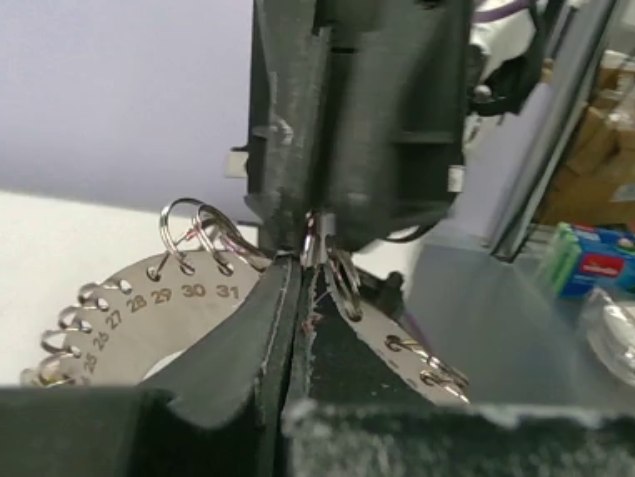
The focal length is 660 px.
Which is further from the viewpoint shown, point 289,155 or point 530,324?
point 530,324

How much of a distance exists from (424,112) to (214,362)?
0.130m

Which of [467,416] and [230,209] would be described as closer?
[467,416]

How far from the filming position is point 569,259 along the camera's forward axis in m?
0.784

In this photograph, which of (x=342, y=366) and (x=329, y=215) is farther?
(x=329, y=215)

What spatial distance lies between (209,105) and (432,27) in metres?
0.604

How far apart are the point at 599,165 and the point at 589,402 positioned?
1.226 feet

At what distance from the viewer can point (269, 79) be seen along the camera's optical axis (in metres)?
0.176

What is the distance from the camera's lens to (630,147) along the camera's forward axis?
0.891 metres

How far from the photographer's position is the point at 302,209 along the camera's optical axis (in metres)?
0.154

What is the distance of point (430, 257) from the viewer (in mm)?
822

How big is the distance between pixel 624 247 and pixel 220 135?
0.503 meters

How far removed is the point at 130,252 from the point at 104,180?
0.460 ft

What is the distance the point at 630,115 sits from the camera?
0.916 meters

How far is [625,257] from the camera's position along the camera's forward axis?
2.529ft

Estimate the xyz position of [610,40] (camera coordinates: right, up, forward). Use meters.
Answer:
(0.328, 0.220, 0.713)

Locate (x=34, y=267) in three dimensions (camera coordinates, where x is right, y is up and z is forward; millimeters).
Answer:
(-285, -29, 663)

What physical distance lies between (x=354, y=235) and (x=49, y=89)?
0.676m

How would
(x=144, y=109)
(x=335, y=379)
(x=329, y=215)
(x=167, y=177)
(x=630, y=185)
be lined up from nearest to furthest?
(x=335, y=379) < (x=329, y=215) < (x=144, y=109) < (x=167, y=177) < (x=630, y=185)

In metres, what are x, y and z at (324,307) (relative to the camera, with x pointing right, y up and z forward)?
(0.001, -0.012, 0.112)

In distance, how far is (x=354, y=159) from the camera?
0.519 ft

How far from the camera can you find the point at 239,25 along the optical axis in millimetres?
698

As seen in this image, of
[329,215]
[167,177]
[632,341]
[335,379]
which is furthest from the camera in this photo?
[167,177]
